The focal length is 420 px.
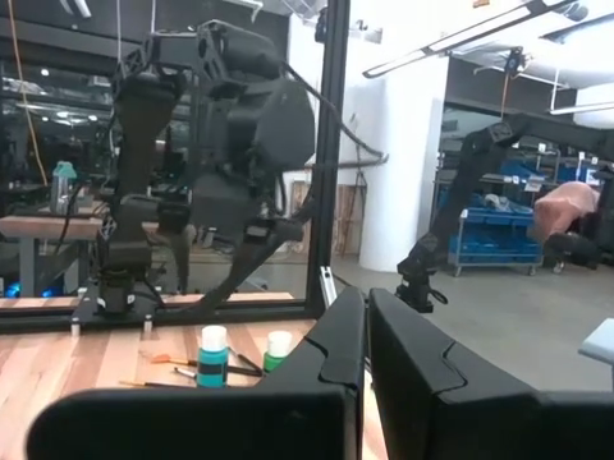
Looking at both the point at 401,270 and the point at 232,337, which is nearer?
the point at 232,337

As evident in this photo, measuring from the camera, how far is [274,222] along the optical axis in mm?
423

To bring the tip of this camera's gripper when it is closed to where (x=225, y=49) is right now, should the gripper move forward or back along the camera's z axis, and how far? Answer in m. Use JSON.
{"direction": "forward", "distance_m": 0.286}

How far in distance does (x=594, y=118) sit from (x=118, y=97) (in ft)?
18.393

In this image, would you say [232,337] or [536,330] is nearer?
[232,337]

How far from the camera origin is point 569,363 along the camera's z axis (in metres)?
2.500

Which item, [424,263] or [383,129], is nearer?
[424,263]

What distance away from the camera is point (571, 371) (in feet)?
7.810

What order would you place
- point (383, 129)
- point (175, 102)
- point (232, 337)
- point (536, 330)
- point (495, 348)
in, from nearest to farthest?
point (175, 102), point (232, 337), point (495, 348), point (536, 330), point (383, 129)

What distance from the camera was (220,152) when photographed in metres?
0.396

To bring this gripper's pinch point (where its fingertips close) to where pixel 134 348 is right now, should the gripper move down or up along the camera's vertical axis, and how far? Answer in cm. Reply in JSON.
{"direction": "down", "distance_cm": 15.9}

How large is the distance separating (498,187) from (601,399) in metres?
4.984

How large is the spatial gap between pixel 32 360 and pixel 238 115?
46.7cm

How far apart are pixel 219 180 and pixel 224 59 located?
0.372ft

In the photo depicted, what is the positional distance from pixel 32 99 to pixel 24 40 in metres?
0.474

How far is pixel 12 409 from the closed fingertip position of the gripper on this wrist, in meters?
0.527

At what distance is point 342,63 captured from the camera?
0.771 meters

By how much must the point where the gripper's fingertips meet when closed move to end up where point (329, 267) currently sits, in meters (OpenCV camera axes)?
(0.027, 0.054, 0.702)

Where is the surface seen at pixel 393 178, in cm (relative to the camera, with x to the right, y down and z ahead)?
(84.9, -50.6, 401.5)

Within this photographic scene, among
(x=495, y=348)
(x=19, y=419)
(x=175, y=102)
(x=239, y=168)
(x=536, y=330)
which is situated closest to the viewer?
(x=239, y=168)

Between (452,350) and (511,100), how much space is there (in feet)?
17.896

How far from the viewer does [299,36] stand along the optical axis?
14.749ft

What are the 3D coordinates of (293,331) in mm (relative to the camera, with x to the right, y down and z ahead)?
(-23, 183, 748)

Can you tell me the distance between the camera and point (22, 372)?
0.551 metres

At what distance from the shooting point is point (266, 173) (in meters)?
0.379

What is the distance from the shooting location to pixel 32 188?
3.658 meters

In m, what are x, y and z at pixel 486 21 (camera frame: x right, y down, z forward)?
(1.229, -1.431, 2.743)
